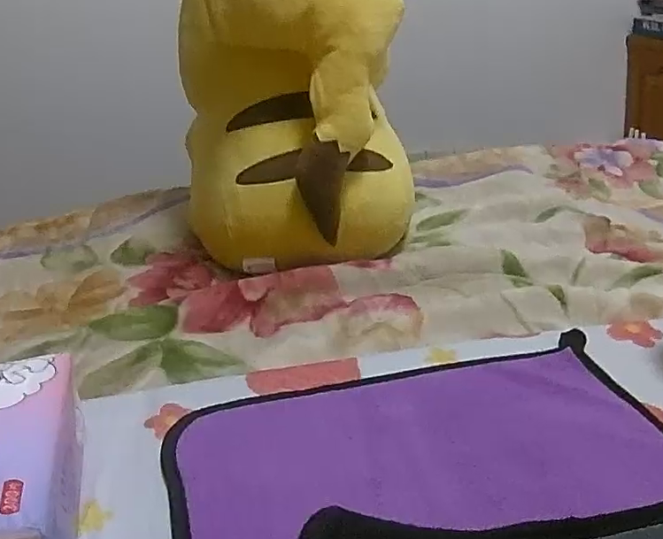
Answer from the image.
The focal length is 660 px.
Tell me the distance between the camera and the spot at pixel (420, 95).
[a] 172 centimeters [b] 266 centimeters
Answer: [a] 172 centimeters
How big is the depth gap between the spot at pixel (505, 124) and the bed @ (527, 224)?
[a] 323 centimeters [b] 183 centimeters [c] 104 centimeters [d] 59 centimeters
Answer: [c] 104 centimeters
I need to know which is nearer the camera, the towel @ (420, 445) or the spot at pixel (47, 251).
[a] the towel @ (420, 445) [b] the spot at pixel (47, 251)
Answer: [a] the towel @ (420, 445)
